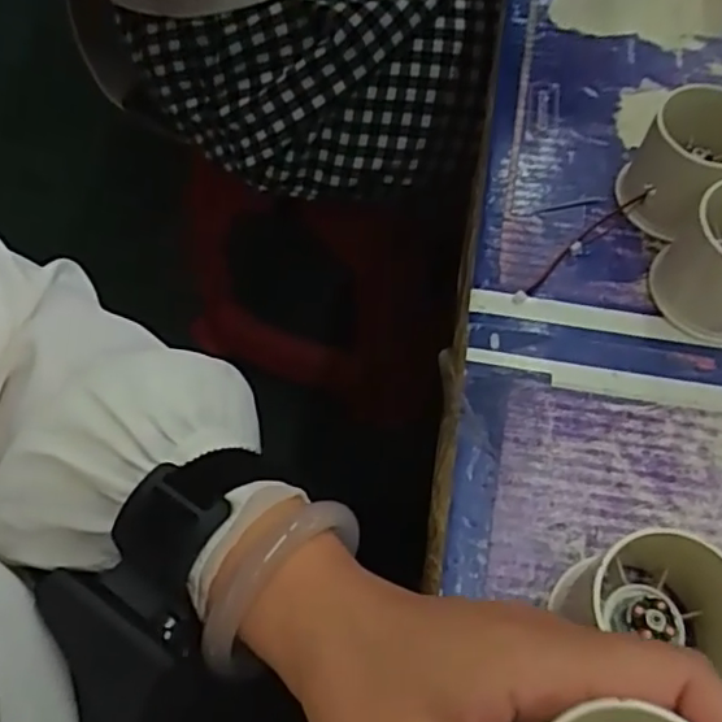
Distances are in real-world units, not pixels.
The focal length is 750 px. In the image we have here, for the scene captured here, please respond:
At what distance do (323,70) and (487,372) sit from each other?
33.0cm

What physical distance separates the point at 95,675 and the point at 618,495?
208 mm

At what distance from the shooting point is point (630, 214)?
1.183 ft

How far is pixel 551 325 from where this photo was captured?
1.106 ft

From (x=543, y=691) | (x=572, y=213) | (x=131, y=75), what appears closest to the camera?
(x=543, y=691)

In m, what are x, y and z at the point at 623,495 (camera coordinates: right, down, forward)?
(0.105, 0.054, 0.299)

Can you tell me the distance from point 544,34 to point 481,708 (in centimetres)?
37.5

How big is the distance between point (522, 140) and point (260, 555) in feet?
0.841

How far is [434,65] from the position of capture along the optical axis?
584mm

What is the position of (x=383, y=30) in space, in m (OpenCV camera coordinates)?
(0.017, -0.246, 0.559)

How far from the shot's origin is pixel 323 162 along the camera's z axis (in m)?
0.613

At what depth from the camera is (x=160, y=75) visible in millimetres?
598

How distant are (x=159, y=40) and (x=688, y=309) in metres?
0.461

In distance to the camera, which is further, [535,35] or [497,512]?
[535,35]

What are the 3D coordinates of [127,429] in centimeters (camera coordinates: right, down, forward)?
(-8.5, 2.5, 27.8)

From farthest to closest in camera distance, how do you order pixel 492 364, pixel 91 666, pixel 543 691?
pixel 492 364 > pixel 91 666 > pixel 543 691

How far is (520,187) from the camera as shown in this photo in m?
0.377

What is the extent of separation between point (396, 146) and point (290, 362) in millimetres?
400

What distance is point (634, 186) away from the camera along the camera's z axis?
0.359 metres

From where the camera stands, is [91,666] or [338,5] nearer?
[91,666]

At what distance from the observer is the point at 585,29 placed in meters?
0.436

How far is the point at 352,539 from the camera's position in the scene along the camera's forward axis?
27.2cm

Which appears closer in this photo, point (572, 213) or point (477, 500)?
point (477, 500)
